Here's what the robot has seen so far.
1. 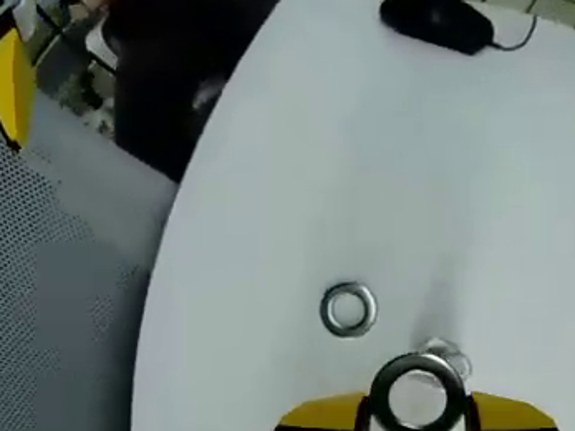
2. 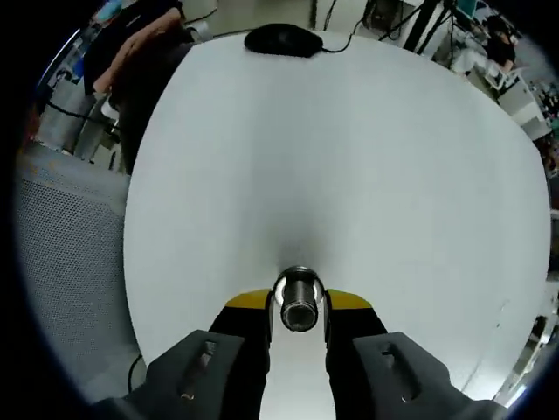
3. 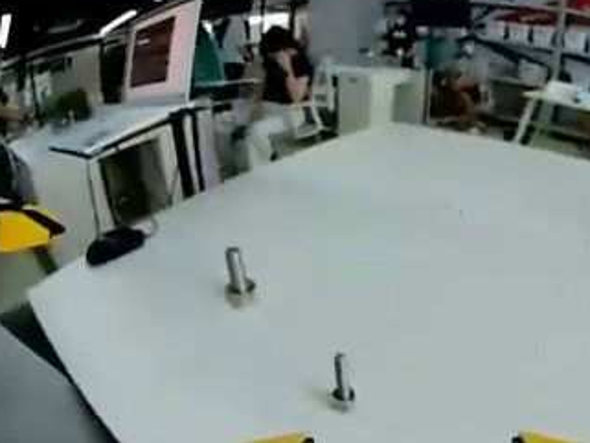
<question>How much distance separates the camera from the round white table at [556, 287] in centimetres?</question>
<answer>40.2 centimeters</answer>
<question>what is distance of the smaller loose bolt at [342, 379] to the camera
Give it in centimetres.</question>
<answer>28.9 centimeters</answer>
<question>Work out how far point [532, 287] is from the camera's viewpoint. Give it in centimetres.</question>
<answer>41.0 centimeters</answer>
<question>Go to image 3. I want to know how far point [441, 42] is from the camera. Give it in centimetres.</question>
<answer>370.1 centimeters</answer>
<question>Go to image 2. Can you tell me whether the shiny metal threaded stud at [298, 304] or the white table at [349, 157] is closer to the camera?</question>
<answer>The shiny metal threaded stud</answer>
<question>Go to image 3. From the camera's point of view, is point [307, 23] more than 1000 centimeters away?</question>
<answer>No</answer>
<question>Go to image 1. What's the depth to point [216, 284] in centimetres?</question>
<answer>25.4 centimeters</answer>
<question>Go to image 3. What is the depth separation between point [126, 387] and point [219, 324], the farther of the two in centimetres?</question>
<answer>7.4 centimeters</answer>
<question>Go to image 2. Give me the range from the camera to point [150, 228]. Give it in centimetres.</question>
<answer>15.9 centimeters</answer>
